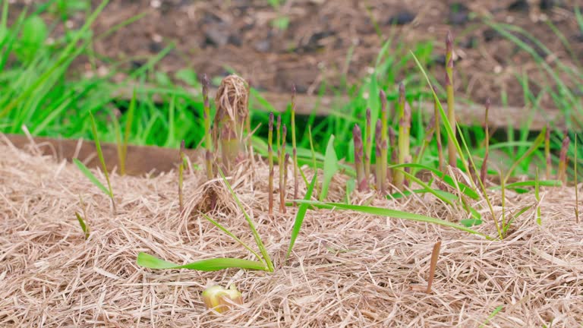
Regardless of how they appear in the image, the bigger of the green asparagus stalk at (450, 96) and the green grass blade at (392, 214) is the green grass blade.
Measured point to point, the green asparagus stalk at (450, 96) and the green grass blade at (392, 214) are 22.8 centimeters apart.
The green asparagus stalk at (450, 96) is at a depth of 120.2 centimeters.
